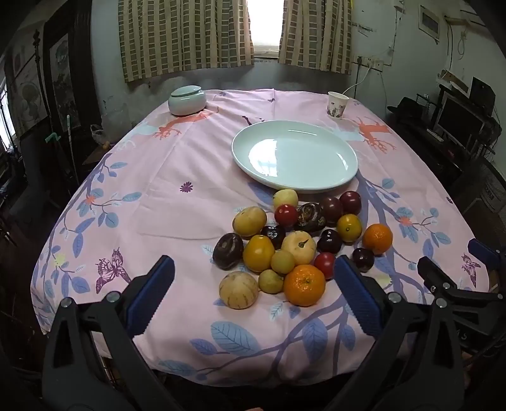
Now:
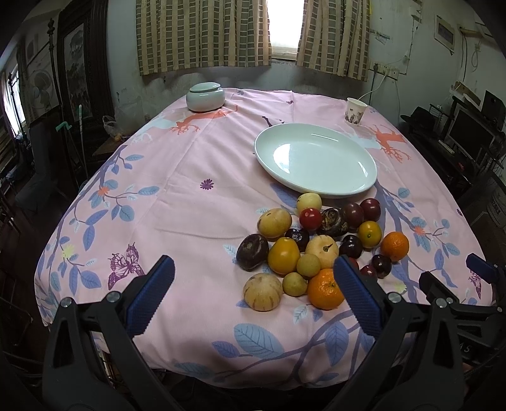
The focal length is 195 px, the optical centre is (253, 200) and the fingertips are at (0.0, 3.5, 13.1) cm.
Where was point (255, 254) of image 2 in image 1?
[229, 253]
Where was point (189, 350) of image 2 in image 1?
[170, 348]
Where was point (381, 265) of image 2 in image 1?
[362, 259]
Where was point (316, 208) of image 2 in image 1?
[291, 204]
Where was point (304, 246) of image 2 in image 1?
[279, 243]
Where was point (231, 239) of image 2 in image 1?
[209, 239]
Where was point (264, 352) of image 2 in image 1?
[240, 349]
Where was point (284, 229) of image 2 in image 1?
[259, 226]
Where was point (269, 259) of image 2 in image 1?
[244, 257]
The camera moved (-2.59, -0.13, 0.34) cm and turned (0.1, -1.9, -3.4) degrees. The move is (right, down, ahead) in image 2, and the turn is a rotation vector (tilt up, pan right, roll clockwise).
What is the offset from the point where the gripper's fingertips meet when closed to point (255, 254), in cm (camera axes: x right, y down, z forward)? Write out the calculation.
In image 1: (229, 253)
Lens distortion: small
With the camera's turn undone = (229, 253) rotated by (-0.1, 1.9, 3.4) degrees = (232, 252)
Parallax in x = 232 - 255 = -23 px
Pixels from centre = 232 - 253 = -21 px
Depth = (focal length · move right - pixels from centre · move ahead) / parallax = (195 · (-2.59) - (-21) · 0.34) / (-23) = (-505.05 - (-7.14)) / (-23) = -497.91 / (-23) = 21.6 cm
Right of the camera = (x - centre x) · depth / focal length = (255 - 253) · 21.6 / 195 = 0.2 cm
Down from the camera = (y - centre y) · depth / focal length = (254 - 200) · 21.6 / 195 = 6.0 cm
From the fingertips = (right, down, depth) - fingertips = (0.2, 6.0, 21.6) - (0.0, 3.5, 13.1) = (0.2, 2.5, 8.5) cm
Would closing now pinch that exact spot? no
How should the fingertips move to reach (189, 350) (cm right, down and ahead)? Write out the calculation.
In image 1: (170, 348)
Lens distortion: too large to triangulate
Depth by eye ≈ 14.0 cm
Right of the camera ≈ -6.2 cm
Down from the camera ≈ 14.6 cm
From the fingertips = (right, down, depth) - fingertips = (-6.2, 14.6, 14.0) - (0.0, 3.5, 13.1) = (-6.2, 11.1, 0.9) cm
Would closing now pinch that exact spot? no
